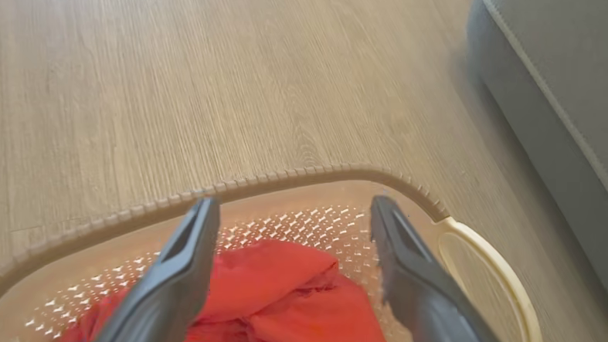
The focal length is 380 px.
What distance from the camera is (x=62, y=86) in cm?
38.4

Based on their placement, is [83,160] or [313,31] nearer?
[83,160]

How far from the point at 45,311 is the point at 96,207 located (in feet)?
0.504

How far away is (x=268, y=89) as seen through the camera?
0.463 meters

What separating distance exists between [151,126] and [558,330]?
1.682ft

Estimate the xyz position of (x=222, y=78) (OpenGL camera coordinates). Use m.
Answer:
(-0.097, 0.111, -0.450)

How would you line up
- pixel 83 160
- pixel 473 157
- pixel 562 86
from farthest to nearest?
pixel 473 157, pixel 562 86, pixel 83 160

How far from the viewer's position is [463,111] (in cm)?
55.7

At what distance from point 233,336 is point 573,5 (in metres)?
0.465

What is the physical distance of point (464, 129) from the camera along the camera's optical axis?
540 millimetres

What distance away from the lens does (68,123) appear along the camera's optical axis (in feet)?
1.208

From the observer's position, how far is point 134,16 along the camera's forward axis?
452mm

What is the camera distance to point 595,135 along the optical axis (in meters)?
0.397

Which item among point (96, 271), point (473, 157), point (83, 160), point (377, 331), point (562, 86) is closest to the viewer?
point (96, 271)

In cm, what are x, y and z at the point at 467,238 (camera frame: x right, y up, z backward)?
(10.7, -4.4, -24.9)

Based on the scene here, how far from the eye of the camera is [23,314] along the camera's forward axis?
18.9 centimetres

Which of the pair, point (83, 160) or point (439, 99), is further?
point (439, 99)

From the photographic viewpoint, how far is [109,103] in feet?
1.281

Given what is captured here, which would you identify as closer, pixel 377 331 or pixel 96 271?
pixel 96 271

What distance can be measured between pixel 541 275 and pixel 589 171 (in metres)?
0.142

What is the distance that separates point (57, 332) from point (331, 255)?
18.1 centimetres

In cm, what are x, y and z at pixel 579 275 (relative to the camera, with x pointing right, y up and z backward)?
(35.6, -13.6, -48.3)

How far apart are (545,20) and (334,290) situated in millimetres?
391
